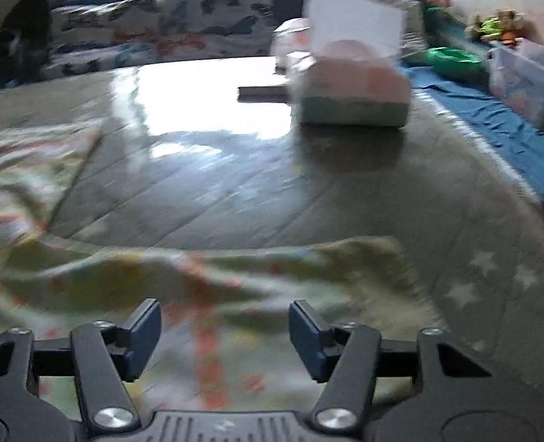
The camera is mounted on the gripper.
Tell me how far into the scene the spot at (52, 231) sits, measured from the camera. Report lengths in millimetres. Tell me briefly.
Close to 238 mm.

How far is the spot at (355, 52) from where the picture was taken (millimetres)? Tell me briefly.
Estimated at 373 mm.

Work out how far the spot at (365, 33) is from the camera's viewpoint. Report lengths in millimetres. Tell me briefly.
Somewhere near 374 mm.

Tell me the distance between the camera and the spot at (498, 232). Report lengths in millimetres. Tell me briefly.
It's about 261 mm away.

Which one is more distant from the lens: the spot at (498, 254) or the spot at (91, 143)? Tell me briefly.
The spot at (91, 143) is further.

For this image, determine the depth of the spot at (193, 57). Report lengths in millimetres. Tell me briefly.
It's about 1627 mm away.

Distance of the spot at (498, 254) relative to the spot at (355, 52) (millimetres)? Tell me briefly.
Just about 252 mm.

